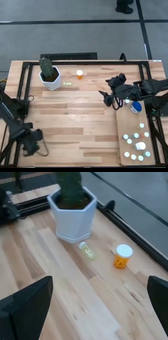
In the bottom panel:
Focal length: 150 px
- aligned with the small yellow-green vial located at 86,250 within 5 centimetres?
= no
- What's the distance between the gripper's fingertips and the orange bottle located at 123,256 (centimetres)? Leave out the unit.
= 32
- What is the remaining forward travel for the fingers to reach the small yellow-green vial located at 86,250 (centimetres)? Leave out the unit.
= 38
